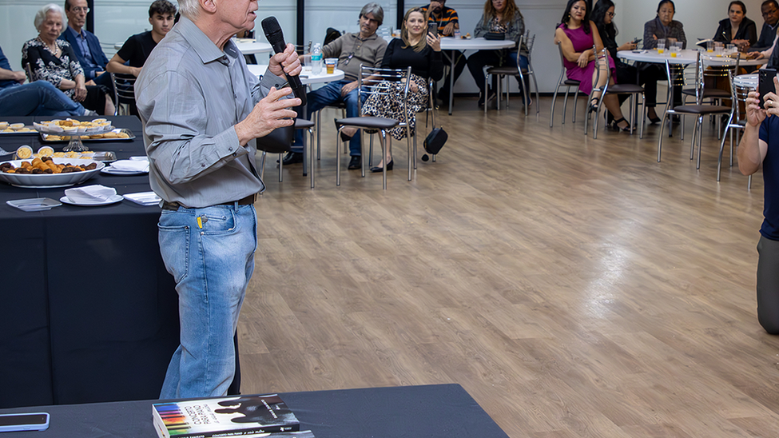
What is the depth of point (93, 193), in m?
3.139
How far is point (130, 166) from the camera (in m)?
3.701
